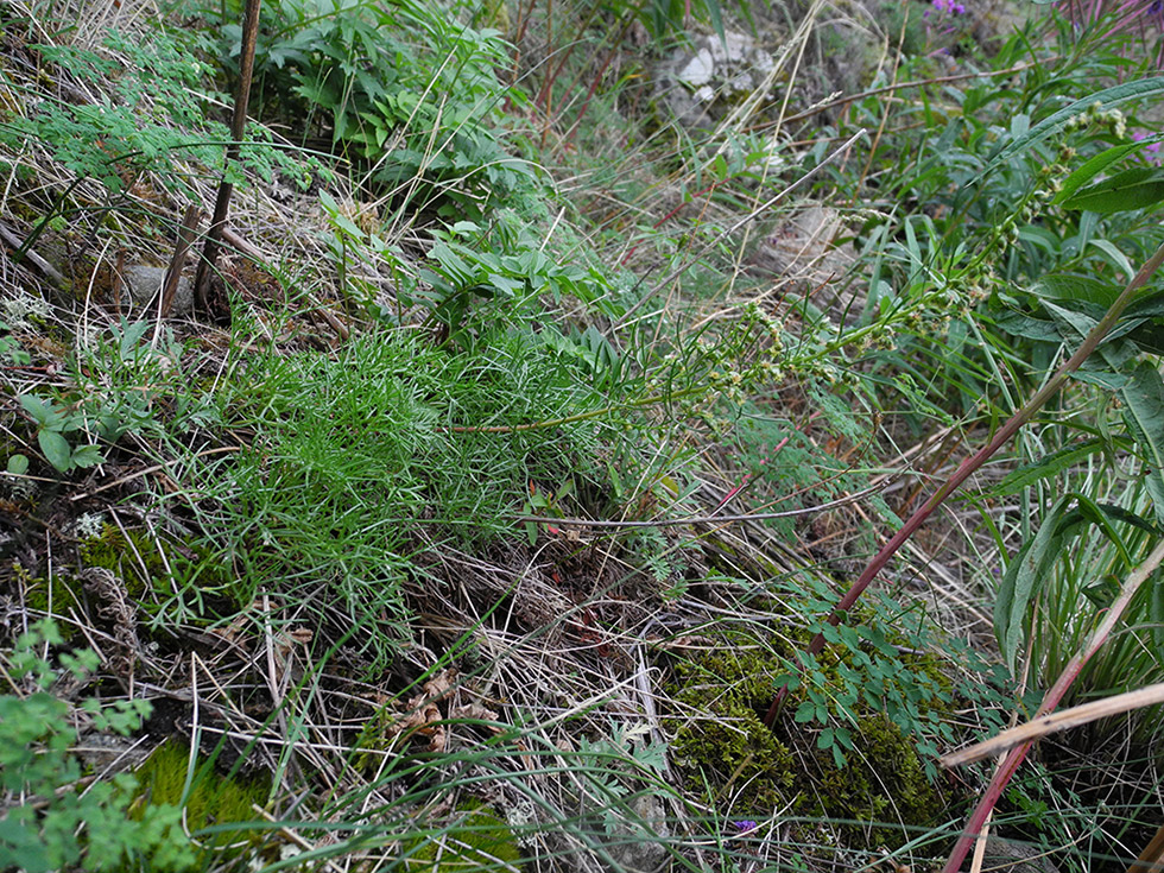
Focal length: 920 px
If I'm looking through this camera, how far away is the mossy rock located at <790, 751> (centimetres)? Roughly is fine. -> 69 cm, roughly.
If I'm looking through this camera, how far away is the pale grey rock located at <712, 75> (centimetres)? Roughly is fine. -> 160 cm, roughly.
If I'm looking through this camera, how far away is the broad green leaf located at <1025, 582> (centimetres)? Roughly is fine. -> 62 cm, roughly.
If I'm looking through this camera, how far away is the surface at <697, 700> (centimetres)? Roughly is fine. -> 68 cm, roughly.
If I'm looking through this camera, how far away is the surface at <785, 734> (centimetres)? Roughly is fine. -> 70 cm, roughly.
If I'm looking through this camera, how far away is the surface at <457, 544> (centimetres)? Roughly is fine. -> 66 cm, roughly.
